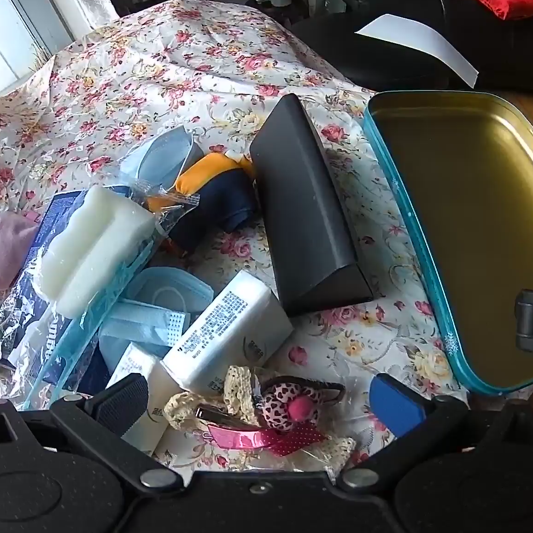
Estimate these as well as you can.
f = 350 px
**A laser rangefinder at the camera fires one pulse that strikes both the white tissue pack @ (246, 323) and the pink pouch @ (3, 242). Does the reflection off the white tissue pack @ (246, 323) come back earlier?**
yes

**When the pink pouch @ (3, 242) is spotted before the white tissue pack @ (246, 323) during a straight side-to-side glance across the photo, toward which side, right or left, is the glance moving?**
right

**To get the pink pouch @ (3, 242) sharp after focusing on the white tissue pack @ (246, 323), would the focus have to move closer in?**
no

